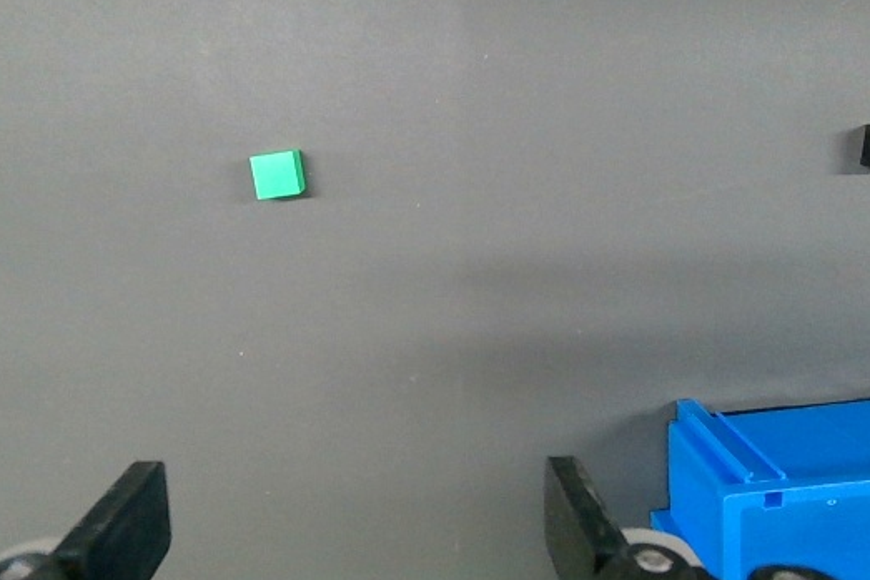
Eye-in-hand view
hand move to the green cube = 9.2 cm to the left, 10.1 cm up, 38.9 cm forward
